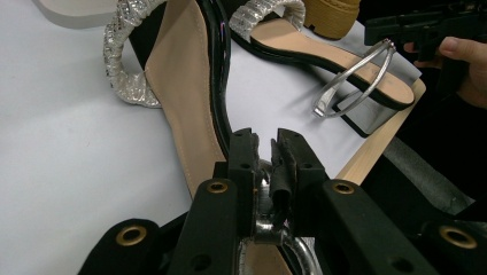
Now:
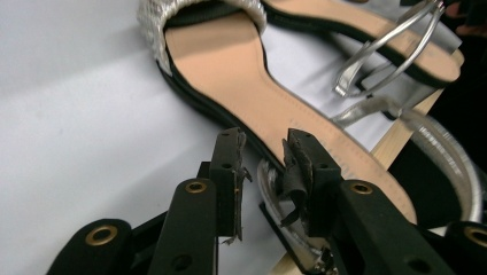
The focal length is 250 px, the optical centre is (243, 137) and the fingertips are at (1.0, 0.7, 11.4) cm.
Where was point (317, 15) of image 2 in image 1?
[297, 50]
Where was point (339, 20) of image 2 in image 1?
[315, 54]
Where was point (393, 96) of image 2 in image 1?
[363, 116]
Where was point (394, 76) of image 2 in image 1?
[361, 99]
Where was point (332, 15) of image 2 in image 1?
[309, 51]
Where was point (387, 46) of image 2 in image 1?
[355, 75]
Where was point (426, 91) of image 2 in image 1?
[390, 112]
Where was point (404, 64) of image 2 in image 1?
[369, 90]
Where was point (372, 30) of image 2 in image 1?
[343, 62]
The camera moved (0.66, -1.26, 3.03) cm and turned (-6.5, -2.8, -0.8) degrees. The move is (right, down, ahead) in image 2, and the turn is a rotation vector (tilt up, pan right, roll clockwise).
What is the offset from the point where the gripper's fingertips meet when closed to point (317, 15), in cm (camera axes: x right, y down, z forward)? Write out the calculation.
Match in image 1: (297, 50)
Lens distortion: small
Corrected for the turn = (297, 50) rotated by (6.5, 2.8, 0.8) degrees = (314, 16)
Shift in x = 314 - 317 = -3 px, too small to triangulate
Depth by eye ≈ 23.0 cm
Right of the camera ≈ 6.9 cm
Down from the camera ≈ -11.4 cm
From the fingertips = (right, down, depth) - fingertips = (6.9, -11.4, 23.0) - (1.0, 0.7, 11.4) = (5.9, -12.1, 11.6) cm
Would the fingertips close on that exact spot? no
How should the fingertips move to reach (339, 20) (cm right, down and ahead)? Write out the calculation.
Match in image 1: (315, 54)
Lens distortion: small
Corrected for the turn = (315, 54) rotated by (6.5, 2.8, 0.8) degrees = (334, 21)
Shift in x = 334 - 339 = -5 px, too small to triangulate
Depth by eye ≈ 22.1 cm
Right of the camera ≈ 8.5 cm
Down from the camera ≈ -10.5 cm
From the fingertips = (right, down, depth) - fingertips = (8.5, -10.5, 22.1) - (1.0, 0.7, 11.4) = (7.5, -11.2, 10.7) cm
Would the fingertips close on that exact spot? no
